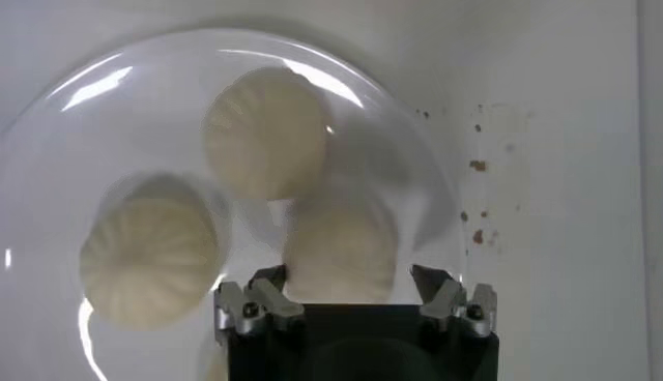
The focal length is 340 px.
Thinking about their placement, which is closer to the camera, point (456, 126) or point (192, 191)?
point (192, 191)

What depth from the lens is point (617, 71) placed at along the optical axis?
10.98 inches

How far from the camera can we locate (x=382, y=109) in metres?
0.235

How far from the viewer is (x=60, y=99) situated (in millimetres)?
202

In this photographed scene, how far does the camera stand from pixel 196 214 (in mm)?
226

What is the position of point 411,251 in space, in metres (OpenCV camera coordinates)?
(0.056, 0.044, 0.251)

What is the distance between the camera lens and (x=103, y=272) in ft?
0.669

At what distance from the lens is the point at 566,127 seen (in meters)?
0.273

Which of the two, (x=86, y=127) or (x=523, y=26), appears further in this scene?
(x=523, y=26)

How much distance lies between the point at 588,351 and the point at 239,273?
0.286 metres

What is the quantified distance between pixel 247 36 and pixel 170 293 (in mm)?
169

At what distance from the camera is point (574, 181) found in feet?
0.898

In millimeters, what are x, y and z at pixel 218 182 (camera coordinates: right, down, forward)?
(-81, -6, 234)

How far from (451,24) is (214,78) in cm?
18.2

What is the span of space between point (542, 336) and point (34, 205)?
1.225 ft

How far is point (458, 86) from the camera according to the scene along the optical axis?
26.2cm

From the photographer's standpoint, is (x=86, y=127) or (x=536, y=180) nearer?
(x=86, y=127)

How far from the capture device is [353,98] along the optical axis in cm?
23.4

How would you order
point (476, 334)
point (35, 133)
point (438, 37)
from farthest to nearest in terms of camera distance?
point (438, 37) → point (35, 133) → point (476, 334)

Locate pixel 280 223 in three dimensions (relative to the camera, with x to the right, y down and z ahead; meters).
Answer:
(-0.039, 0.022, 0.240)

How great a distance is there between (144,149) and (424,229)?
0.659ft

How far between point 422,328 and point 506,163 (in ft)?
0.571

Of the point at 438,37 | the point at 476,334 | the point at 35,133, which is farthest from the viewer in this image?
the point at 438,37
